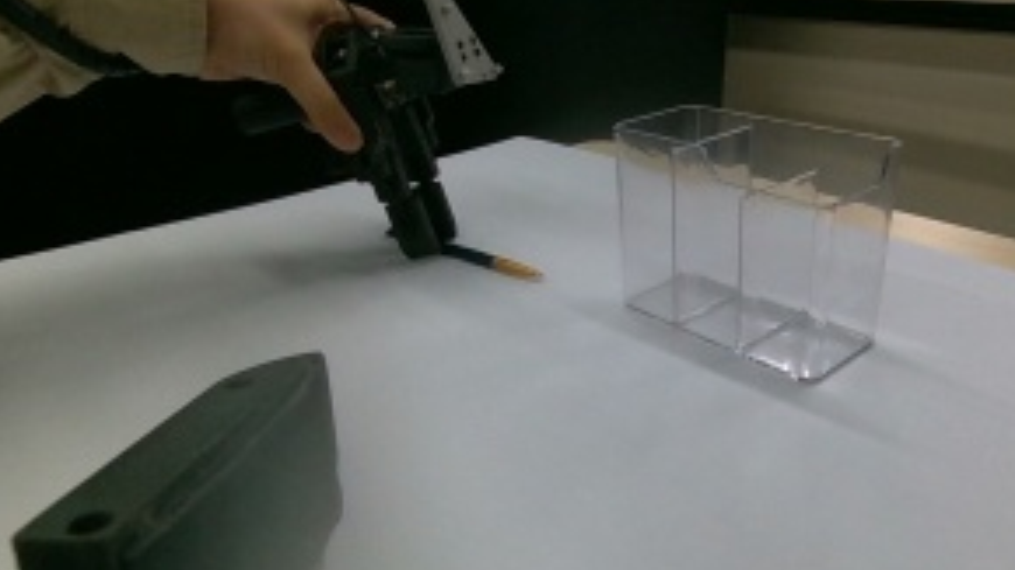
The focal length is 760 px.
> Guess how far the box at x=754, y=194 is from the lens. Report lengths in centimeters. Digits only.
32.5
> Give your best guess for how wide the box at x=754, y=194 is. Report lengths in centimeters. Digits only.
13.1
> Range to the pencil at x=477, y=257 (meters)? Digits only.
0.487
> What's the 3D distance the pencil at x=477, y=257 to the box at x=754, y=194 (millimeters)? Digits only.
220
